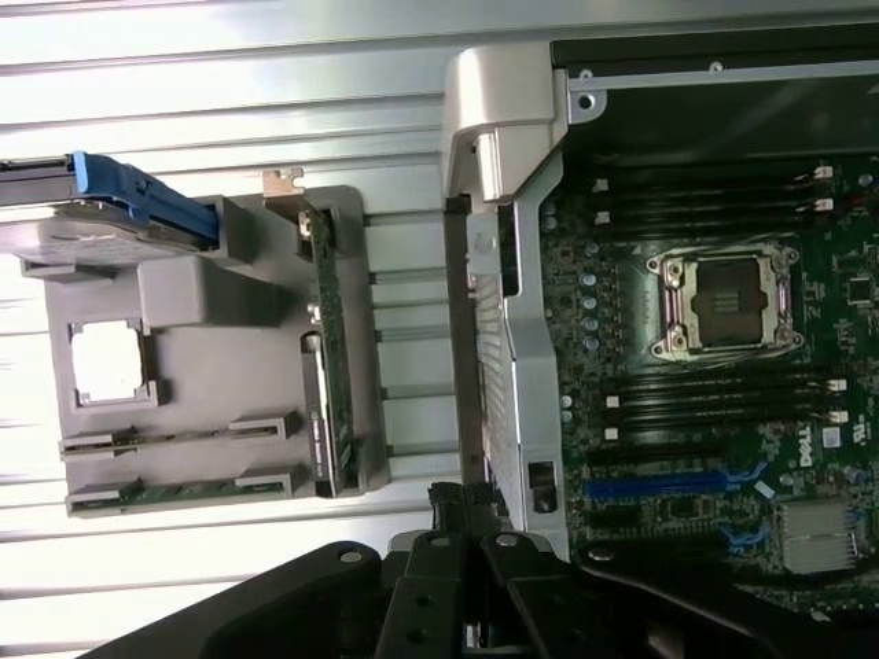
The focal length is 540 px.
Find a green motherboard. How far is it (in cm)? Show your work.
Pixel: (712, 309)
Edge pixels: (710, 166), (710, 566)
Apparent size = 566 - 166 = 400 px
True size ≈ 26.3 cm
Distance from the camera = focal length * true size / apparent size = 540 * 26.3 / 400 = 35.5 cm
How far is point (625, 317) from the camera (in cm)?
34.8
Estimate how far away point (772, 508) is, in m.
0.36
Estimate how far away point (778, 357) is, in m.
0.35
